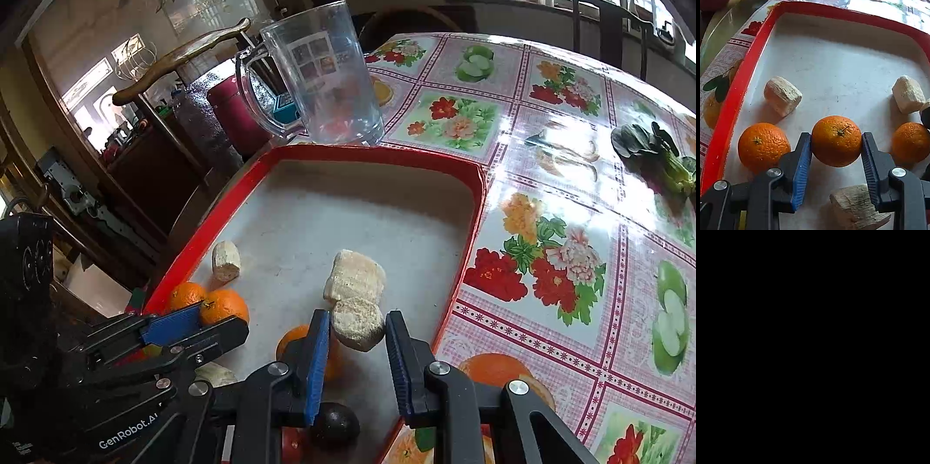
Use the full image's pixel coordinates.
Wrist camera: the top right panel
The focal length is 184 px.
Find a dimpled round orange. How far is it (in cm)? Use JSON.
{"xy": [836, 141], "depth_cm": 10.7}
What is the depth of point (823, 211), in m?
0.11
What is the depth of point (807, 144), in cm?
10.6
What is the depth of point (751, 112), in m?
0.14
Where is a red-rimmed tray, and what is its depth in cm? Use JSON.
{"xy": [739, 92], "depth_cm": 12.9}
